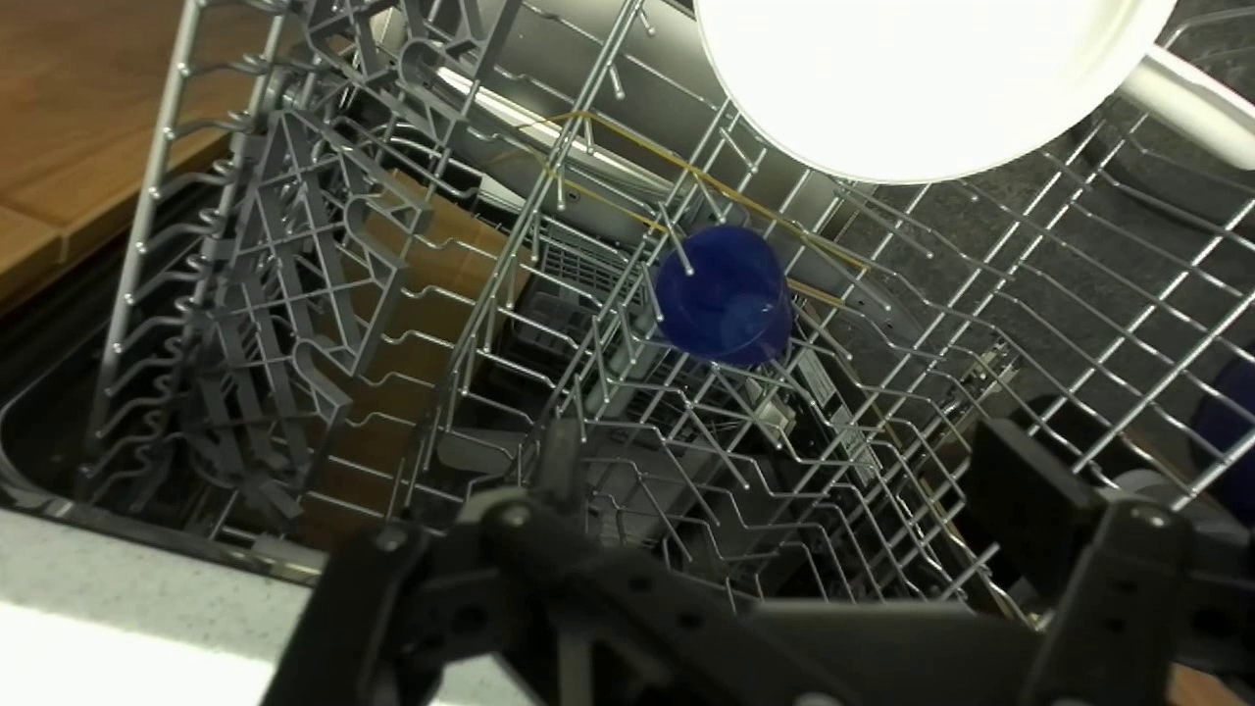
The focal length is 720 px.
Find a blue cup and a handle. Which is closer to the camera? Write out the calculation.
Blue cup: pixel (726, 307), depth ≈ 40.8 cm
Handle: pixel (1182, 96), depth ≈ 28.4 cm
Compare the depths: 28.4 < 40.8
Closer: handle
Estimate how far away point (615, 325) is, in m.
0.460
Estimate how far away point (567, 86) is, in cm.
41.2
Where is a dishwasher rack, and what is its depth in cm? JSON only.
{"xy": [1013, 295], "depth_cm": 50.3}
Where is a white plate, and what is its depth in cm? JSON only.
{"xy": [904, 91], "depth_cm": 31.2}
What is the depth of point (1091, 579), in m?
0.092
